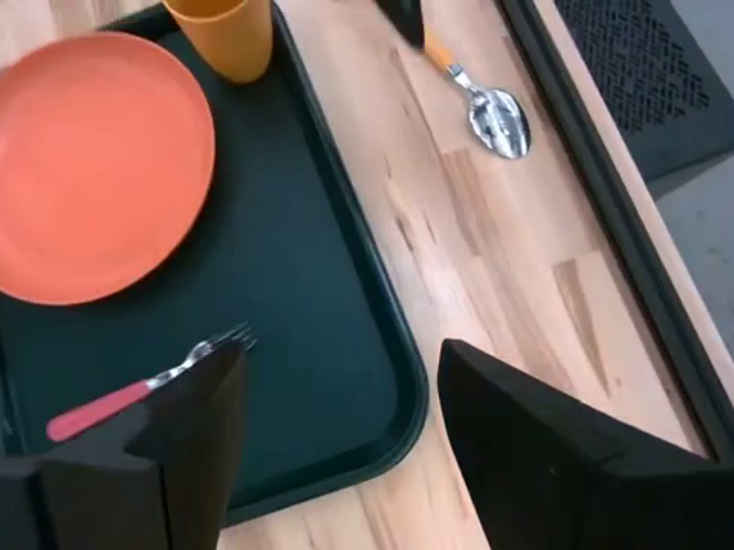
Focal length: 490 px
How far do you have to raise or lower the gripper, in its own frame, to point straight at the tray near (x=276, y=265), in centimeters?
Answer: Down: 7.8 cm
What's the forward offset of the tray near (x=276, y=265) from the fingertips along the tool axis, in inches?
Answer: 11.4 in
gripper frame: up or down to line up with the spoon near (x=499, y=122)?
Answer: Up
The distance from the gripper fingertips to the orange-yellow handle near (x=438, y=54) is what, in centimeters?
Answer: 38.8 cm
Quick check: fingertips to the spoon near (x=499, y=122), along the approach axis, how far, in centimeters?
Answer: 32.5 cm
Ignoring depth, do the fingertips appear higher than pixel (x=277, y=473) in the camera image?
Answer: Yes
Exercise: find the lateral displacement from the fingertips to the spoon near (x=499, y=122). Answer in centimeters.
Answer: Right: 15.7 cm
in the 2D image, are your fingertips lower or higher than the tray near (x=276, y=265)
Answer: Lower
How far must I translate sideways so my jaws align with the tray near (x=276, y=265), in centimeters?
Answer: Left: 2.6 cm
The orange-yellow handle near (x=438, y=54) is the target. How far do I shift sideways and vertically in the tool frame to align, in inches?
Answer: Right: 4.4 in, up: 3.4 in
